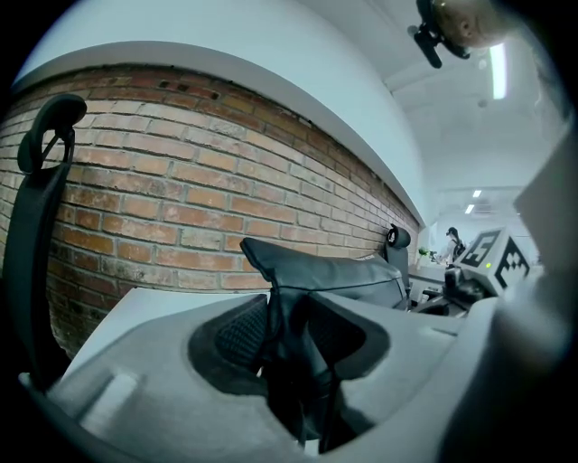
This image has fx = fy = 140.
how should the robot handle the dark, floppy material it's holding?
keep a firm but gentle grip and move it slowly so it doesn't slip or snag.
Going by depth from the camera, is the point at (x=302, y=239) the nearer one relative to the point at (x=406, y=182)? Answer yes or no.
yes
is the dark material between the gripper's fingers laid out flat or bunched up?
it's bunched up and creased where the fingers meet it.
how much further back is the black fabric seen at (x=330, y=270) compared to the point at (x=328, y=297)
1.5 in behind.
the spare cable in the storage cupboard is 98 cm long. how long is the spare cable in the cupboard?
the spare cable is 98 cm long.
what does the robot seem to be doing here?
picking up or moving some dark fabric
